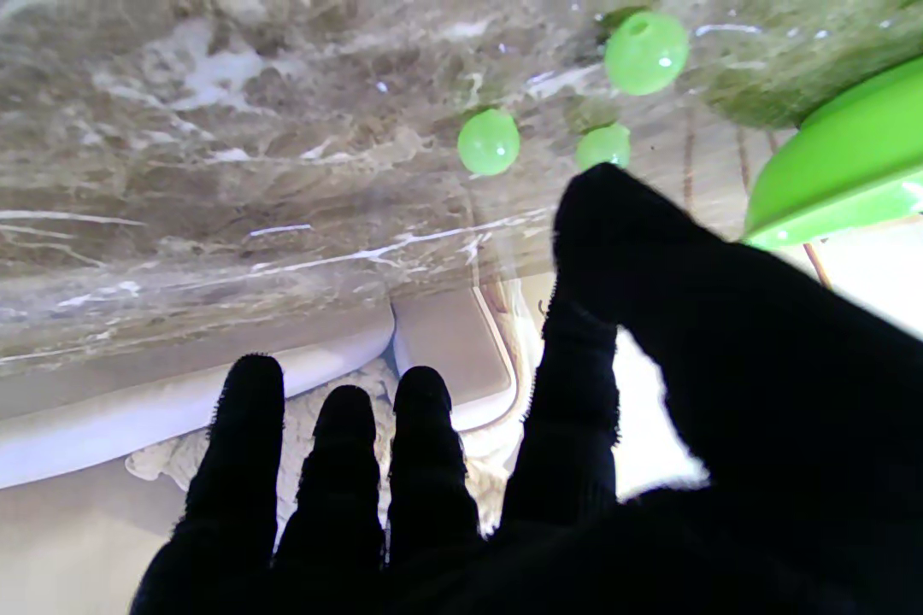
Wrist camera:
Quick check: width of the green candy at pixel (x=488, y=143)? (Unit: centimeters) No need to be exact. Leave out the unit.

2

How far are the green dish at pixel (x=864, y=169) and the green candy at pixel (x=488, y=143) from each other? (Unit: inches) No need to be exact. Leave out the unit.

5

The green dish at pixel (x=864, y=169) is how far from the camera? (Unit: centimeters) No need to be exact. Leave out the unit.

17

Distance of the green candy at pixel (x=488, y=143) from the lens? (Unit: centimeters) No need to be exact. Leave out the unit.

15

